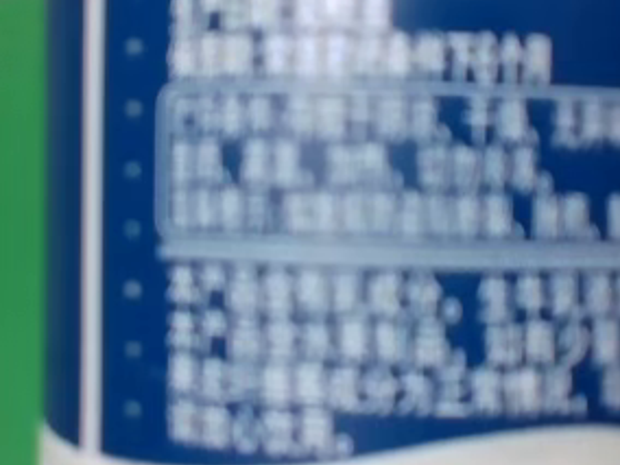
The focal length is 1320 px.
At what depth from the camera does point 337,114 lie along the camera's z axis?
0.071 meters

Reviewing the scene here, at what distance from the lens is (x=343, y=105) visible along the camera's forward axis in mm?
71

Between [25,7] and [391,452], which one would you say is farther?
[25,7]

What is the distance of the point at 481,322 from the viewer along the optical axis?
0.071 m

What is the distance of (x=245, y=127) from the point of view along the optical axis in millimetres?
72

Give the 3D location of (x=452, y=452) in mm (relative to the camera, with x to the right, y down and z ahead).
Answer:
(8, 12, 71)

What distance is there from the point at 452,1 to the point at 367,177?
0.010 meters

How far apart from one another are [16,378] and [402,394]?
0.404 metres

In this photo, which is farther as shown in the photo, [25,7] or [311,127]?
[25,7]

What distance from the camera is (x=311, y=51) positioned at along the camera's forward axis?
0.233 ft

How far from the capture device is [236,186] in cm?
7.2

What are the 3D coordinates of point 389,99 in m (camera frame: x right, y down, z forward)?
(0.004, -0.007, 0.071)

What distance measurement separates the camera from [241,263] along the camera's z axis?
0.237ft

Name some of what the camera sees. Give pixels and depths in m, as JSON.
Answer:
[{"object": "bottle", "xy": [409, 212], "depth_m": 0.071}]

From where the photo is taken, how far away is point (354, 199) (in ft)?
0.232
